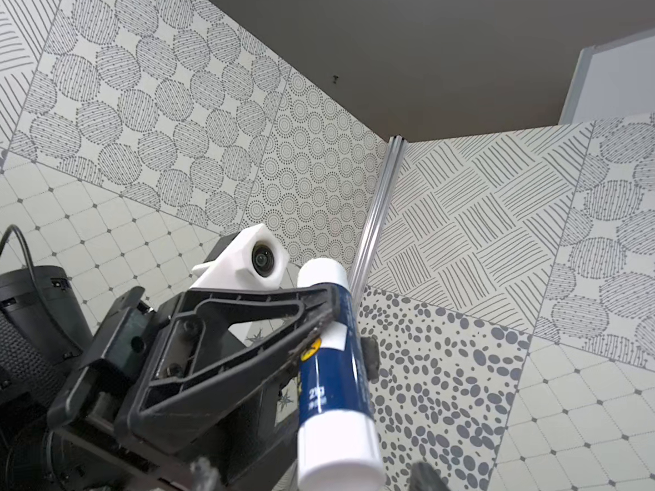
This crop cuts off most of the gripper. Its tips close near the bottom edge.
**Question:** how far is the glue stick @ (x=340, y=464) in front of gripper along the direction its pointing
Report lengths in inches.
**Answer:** 0.2 inches

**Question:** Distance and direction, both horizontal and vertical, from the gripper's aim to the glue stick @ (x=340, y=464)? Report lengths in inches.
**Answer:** Right by 0.3 inches / up by 0.0 inches

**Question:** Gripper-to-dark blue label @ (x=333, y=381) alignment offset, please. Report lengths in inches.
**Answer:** Right by 0.2 inches / up by 0.3 inches

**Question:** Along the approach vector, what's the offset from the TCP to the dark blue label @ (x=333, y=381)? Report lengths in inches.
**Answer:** 1.1 inches

